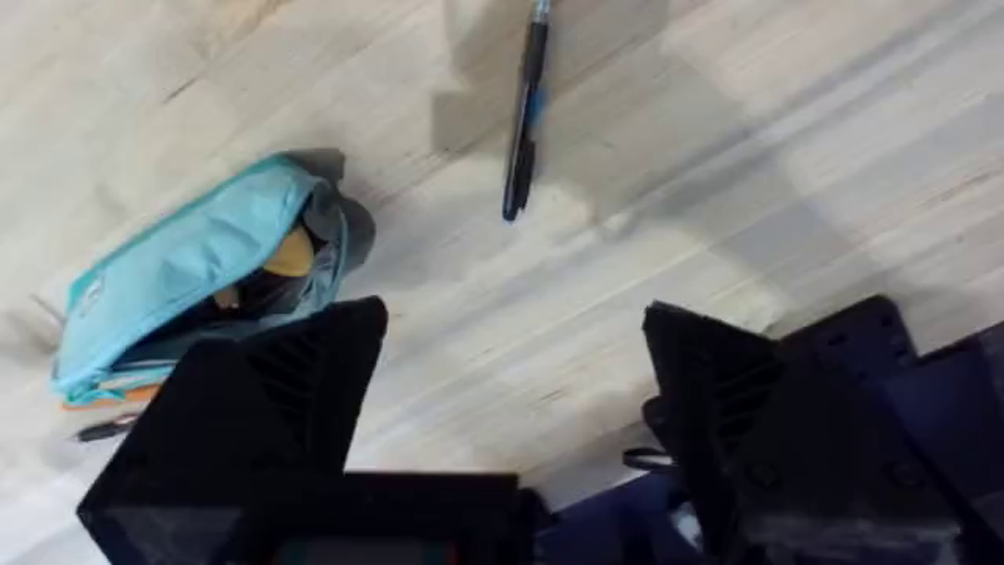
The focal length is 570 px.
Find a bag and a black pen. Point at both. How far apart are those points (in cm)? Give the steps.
Bag: pixel (204, 267), depth ≈ 33.2 cm
Black pen: pixel (526, 110), depth ≈ 36.7 cm
Difference across the image ≈ 21.3 cm
Depth difference = 36.7 - 33.2 = 3.5 cm
Straight-line distance = √(difference across the image² + depth difference²) = √(21.3² + 3.5²) = 21.6 cm
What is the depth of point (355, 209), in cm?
40.5
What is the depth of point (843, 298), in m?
0.426
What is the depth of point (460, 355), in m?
0.454
